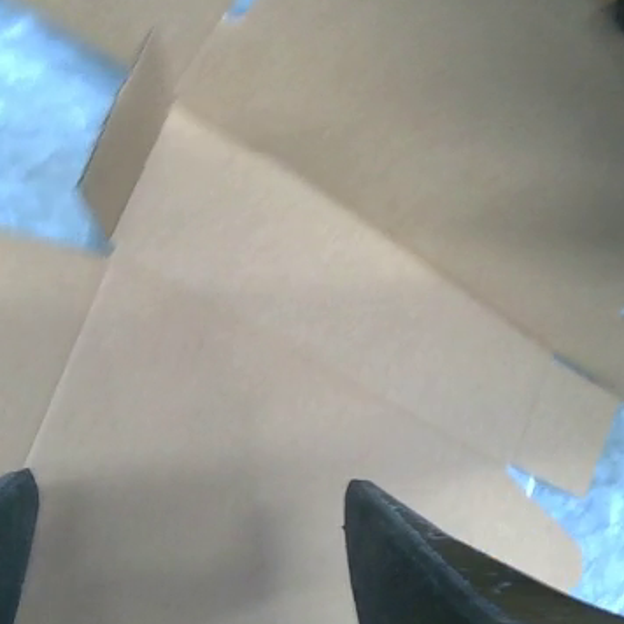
Input: How far must the fingertips go to be at the brown cardboard paper box located at column 379, row 198? No need to be exact. Answer in a sentence.
Output: Distance is 13 cm.
